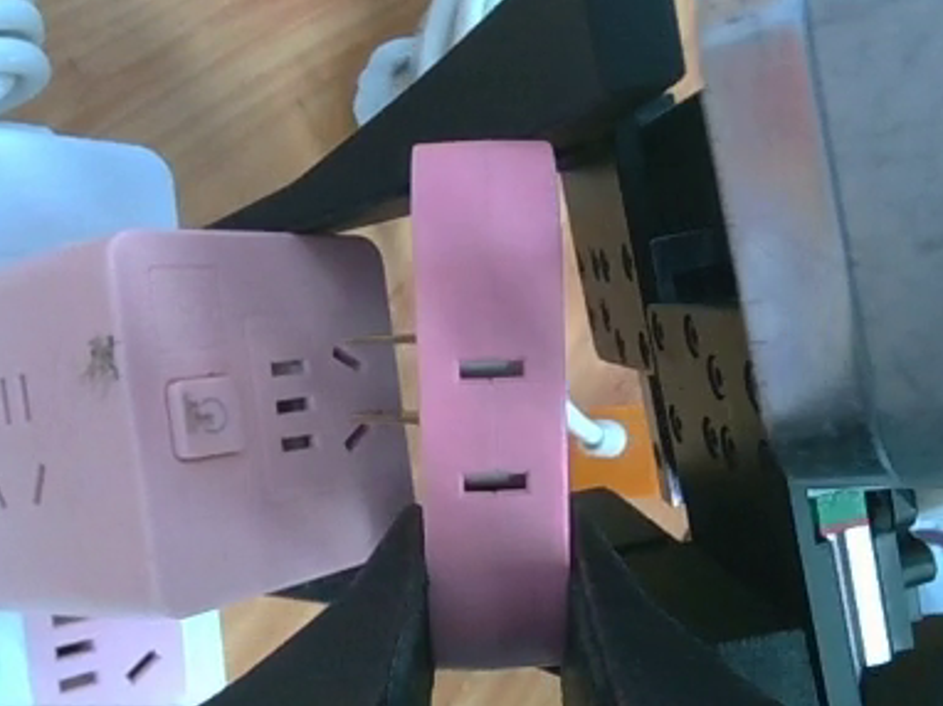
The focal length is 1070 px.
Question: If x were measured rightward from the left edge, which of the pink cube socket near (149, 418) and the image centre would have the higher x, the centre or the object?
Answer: the centre

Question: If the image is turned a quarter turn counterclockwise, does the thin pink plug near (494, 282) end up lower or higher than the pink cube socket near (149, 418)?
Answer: higher

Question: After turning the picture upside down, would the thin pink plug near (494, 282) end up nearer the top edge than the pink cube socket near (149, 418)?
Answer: no

